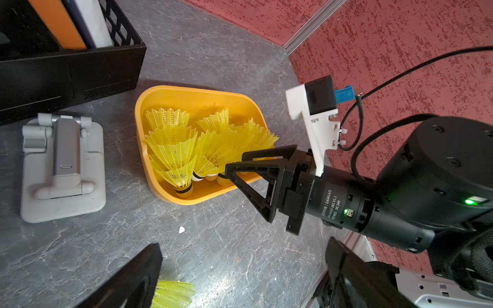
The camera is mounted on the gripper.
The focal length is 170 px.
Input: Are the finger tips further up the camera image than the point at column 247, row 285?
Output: Yes.
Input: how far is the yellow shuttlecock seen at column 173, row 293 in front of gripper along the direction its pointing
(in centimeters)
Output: 5 cm.
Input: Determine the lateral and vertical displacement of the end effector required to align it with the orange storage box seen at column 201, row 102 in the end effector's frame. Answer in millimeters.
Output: Left 77 mm, up 23 mm.
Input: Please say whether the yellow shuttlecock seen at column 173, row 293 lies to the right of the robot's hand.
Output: No.
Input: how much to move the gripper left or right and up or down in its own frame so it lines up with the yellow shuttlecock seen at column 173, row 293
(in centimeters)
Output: Left 8 cm, down 14 cm.
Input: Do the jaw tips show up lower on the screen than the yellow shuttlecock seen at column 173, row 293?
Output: No.
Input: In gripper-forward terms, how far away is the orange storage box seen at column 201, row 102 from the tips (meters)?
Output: 0.26 m.
